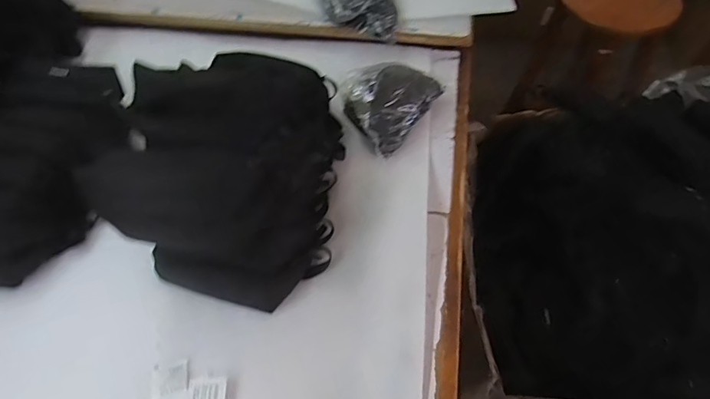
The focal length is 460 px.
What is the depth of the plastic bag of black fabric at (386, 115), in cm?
67.2
